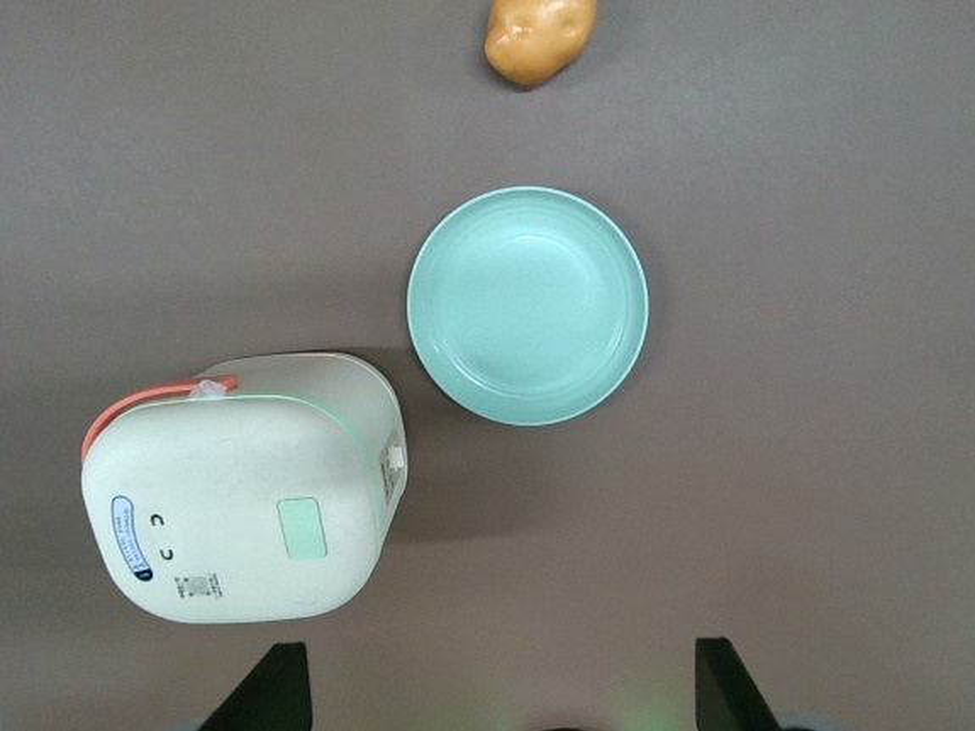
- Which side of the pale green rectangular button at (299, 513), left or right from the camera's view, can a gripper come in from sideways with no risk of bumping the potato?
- left
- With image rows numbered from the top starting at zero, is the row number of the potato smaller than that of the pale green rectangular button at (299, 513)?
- yes
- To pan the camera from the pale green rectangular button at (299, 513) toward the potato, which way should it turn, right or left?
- right
